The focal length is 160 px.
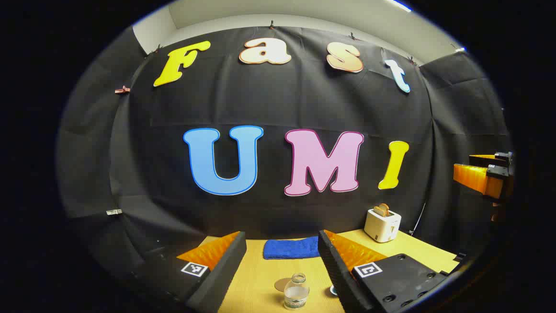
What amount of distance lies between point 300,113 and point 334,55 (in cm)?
44.7

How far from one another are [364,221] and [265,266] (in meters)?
0.624

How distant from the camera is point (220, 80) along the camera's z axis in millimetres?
591

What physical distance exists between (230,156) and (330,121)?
449 mm

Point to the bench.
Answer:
(255, 295)

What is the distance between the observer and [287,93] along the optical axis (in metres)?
0.611

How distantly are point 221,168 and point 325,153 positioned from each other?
1.442ft

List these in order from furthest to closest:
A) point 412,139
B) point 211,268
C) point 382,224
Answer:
point 412,139
point 382,224
point 211,268

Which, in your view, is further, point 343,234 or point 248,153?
point 343,234

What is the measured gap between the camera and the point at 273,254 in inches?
22.32

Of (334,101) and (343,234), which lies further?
(343,234)

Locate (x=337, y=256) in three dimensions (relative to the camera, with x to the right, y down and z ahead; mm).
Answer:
(43, 84, 86)

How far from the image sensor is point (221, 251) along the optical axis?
100 mm

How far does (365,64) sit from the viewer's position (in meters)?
0.633

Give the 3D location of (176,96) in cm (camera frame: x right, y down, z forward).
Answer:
(-49.5, -33.8, 58.2)

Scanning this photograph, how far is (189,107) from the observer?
588mm

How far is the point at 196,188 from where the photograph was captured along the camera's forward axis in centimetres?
61.8

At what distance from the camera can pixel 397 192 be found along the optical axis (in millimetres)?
696
